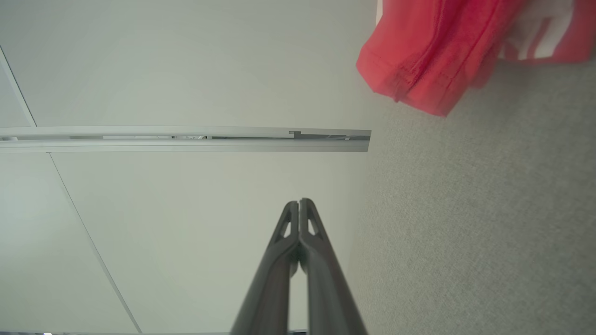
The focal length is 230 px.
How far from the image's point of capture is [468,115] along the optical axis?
0.163 metres

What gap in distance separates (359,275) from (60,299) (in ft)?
4.095

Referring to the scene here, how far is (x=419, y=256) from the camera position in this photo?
0.216 meters

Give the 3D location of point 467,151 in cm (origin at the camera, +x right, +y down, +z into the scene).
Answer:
(12.2, -2.5, 16.3)

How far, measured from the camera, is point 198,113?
2.167 ft

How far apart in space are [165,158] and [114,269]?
0.544 m

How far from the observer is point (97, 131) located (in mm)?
679

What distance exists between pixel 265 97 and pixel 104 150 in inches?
20.75

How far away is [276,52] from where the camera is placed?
23.33 inches

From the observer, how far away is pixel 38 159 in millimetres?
703

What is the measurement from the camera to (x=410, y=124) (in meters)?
0.245

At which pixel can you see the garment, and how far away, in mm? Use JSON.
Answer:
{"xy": [432, 51], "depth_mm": 125}

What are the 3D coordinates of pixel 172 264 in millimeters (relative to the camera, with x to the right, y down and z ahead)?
(-482, 297, 876)

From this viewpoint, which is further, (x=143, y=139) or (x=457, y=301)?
(x=143, y=139)

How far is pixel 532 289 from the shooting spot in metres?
0.117

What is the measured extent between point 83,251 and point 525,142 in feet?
3.957

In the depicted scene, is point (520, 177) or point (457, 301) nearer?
point (520, 177)

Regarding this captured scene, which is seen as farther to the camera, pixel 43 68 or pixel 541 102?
pixel 43 68
